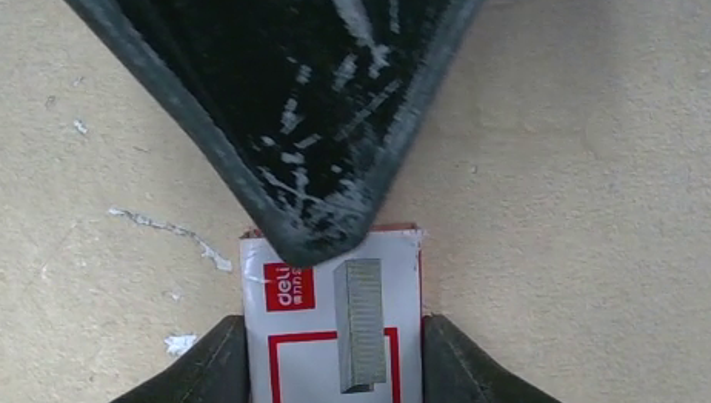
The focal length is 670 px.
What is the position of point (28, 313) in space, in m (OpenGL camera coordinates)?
(-0.075, -0.026, -0.150)

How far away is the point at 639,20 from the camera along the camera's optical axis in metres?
0.153

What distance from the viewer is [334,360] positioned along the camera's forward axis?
137mm

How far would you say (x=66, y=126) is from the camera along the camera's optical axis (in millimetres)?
148

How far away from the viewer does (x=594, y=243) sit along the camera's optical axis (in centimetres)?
15.5

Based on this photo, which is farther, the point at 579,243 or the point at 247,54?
the point at 579,243

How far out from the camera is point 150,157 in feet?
0.490

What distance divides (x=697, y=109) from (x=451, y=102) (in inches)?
2.21

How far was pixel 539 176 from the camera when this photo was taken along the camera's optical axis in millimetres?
154

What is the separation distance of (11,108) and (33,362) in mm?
58

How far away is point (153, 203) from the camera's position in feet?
0.491

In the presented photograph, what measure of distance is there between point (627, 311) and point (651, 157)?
36 millimetres

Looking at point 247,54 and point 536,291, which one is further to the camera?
point 536,291

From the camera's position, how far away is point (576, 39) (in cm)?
15.2

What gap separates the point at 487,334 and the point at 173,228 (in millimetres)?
76

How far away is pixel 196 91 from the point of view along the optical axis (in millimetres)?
79

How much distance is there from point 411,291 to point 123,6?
0.280 feet

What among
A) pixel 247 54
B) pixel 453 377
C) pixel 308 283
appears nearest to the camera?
pixel 247 54

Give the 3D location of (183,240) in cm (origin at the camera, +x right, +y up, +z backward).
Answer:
(-3.9, -0.9, -15.1)

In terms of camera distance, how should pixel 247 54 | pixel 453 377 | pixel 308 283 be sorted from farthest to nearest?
pixel 308 283 > pixel 453 377 > pixel 247 54

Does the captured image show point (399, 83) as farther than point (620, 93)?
No

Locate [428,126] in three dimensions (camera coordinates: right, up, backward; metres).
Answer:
(0.016, 0.016, -0.152)

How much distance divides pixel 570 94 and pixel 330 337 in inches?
3.00
